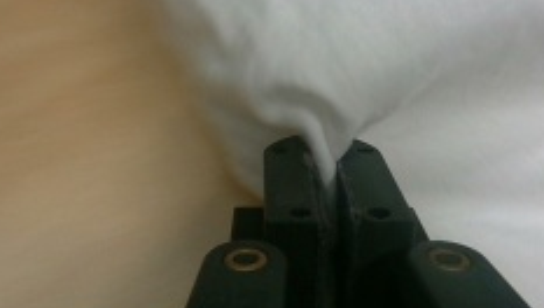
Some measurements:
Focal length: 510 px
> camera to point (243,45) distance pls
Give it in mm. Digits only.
156
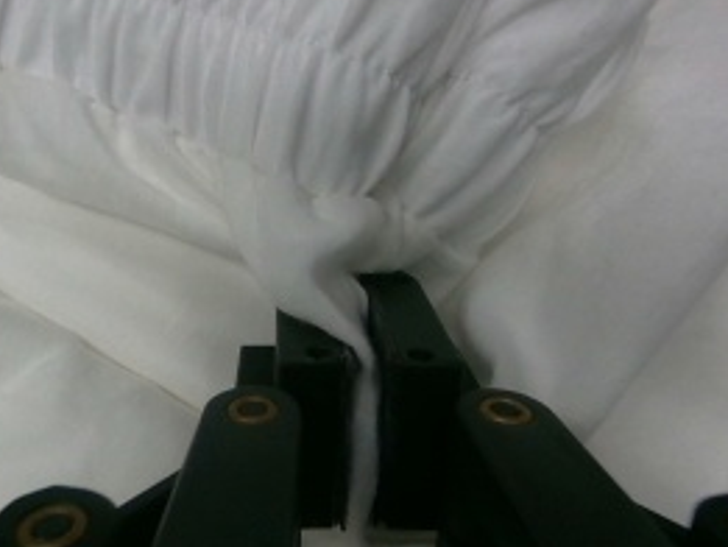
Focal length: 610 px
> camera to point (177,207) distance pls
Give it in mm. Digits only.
100
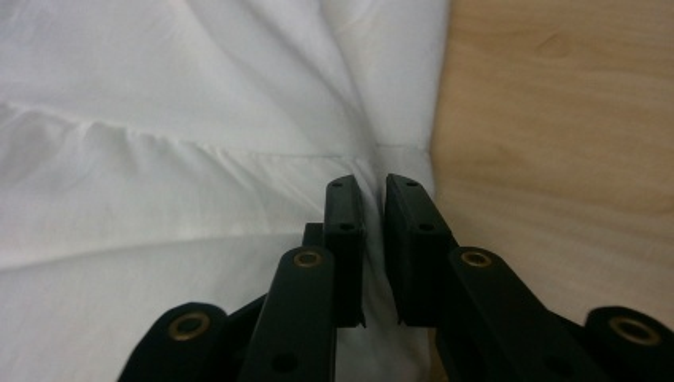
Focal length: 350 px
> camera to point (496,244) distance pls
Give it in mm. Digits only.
108
